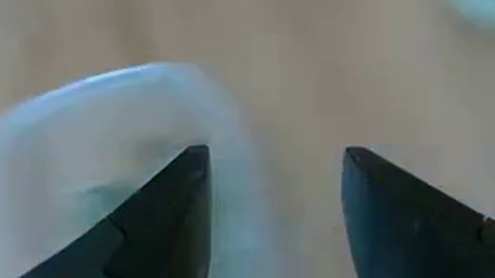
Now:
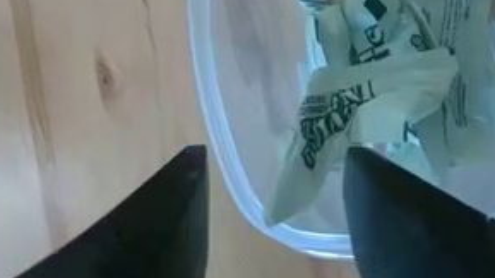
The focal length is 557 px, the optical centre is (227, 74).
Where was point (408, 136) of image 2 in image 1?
out of view
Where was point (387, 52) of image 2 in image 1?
hidden
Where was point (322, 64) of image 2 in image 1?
hidden
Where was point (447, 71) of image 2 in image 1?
hidden
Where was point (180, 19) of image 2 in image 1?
out of view
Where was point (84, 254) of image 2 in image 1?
on the gripper
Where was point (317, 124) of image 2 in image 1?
out of view
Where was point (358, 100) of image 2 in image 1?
out of view
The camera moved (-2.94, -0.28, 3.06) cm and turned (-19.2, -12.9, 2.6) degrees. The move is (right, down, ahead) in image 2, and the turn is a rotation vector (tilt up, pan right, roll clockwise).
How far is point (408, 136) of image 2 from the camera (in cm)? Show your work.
In image 1: out of view, so can't triangulate
Estimated depth ≈ 13.4 cm
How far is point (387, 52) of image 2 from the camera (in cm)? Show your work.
In image 1: hidden, so can't triangulate
Estimated depth ≈ 14.0 cm
